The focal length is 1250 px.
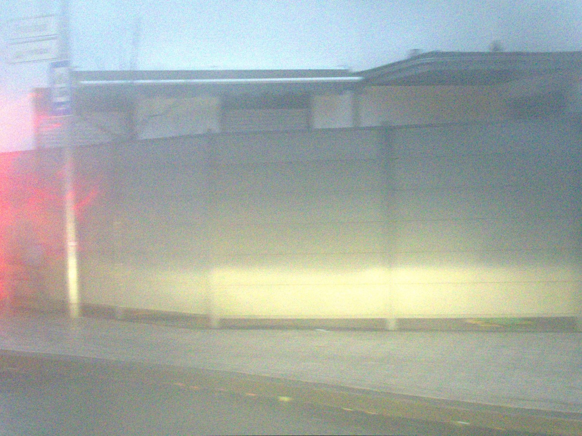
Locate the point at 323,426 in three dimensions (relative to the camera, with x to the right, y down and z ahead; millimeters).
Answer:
(227, 1428, 8581)

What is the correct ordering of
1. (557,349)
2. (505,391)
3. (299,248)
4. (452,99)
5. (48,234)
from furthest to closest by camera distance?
(452,99) > (48,234) > (299,248) > (557,349) > (505,391)

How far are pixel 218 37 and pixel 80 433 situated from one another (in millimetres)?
10195

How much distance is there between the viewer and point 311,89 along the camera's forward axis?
17.3m

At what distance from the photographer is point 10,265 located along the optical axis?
50.9 ft

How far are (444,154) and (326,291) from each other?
5.78 feet

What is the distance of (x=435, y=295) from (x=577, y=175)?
5.71ft

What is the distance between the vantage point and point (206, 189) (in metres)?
12.7

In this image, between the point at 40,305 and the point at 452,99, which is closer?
the point at 40,305

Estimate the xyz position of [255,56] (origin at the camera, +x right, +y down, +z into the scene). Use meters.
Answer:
(-0.50, -2.29, 17.78)

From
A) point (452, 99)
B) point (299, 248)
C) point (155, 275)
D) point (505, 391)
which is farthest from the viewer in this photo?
point (452, 99)

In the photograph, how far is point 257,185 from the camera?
12.4m

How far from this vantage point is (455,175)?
1184 centimetres

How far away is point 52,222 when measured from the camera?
15.2 meters

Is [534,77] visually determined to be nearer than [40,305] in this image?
No

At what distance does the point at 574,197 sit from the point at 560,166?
1.01ft

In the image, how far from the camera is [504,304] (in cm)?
1171

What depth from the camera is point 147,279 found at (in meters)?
13.6

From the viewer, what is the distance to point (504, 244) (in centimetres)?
1175

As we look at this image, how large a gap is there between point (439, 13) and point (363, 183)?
23.6 feet

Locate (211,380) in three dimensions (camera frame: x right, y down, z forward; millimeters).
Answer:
(-639, 1293, 9974)

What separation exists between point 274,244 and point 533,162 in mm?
2650

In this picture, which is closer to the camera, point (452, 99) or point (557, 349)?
point (557, 349)
